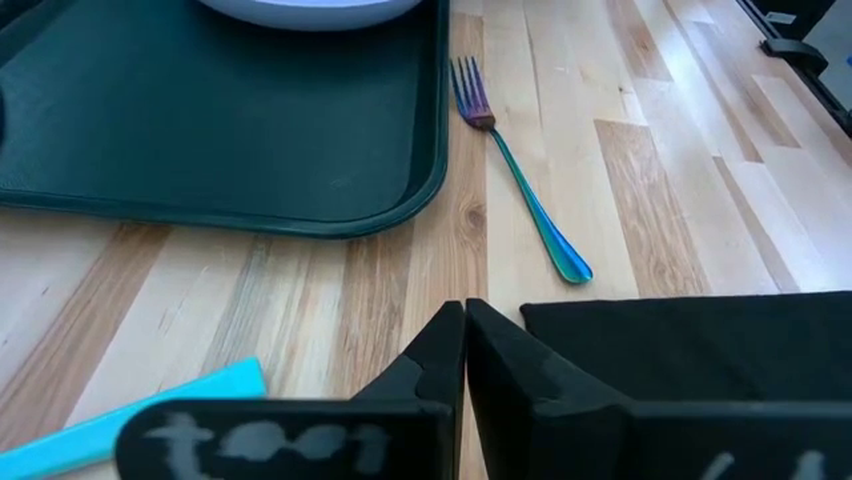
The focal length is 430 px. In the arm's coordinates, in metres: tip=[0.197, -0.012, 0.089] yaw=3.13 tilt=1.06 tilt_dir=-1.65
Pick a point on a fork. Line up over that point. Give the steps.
Fork: at (518, 187)
Spot straight below the gripper: (424, 438)
Gap right in the picture ≈ 0.058 m
Gap up in the picture ≈ 0.155 m
Picture right, in the arm's axes = (cos(yaw), sin(yaw)) = (cos(3.13), sin(3.13)) = (-1.000, 0.012)
Picture up, in the arm's axes = (-sin(yaw), cos(yaw)) = (-0.012, -1.000)
Move = gap right * picture right + gap up * picture up = 0.058 * (-1.000, 0.012) + 0.155 * (-0.012, -1.000) = (-0.060, -0.154) m
Target = tip + move = (0.197, -0.012) + (-0.060, -0.154) = (0.137, -0.166) m
Length of the move = sqrt((-0.060)^2 + (-0.154)^2) = 0.165 m
Lined up before the move (within 0.02 m)? 0.165 >= 0.02, so no
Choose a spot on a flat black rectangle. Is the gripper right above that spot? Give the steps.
Flat black rectangle: at (692, 348)
Spot straight below the gripper: (424, 438)
Gap right in the picture ≈ 0.137 m
Gap up in the picture ≈ 0.047 m
Picture right, in the arm's axes = (cos(yaw), sin(yaw)) = (cos(3.13), sin(3.13)) = (-1.000, 0.012)
Picture up, in the arm's axes = (-sin(yaw), cos(yaw)) = (-0.012, -1.000)
Move = gap right * picture right + gap up * picture up = 0.137 * (-1.000, 0.012) + 0.047 * (-0.012, -1.000) = (-0.138, -0.045) m
Target = tip + move = (0.197, -0.012) + (-0.138, -0.045) = (0.059, -0.057) m
Length of the move = sqrt((-0.138)^2 + (-0.045)^2) = 0.145 m
Lined up (within 0.02 m)? 0.145 >= 0.02, so no
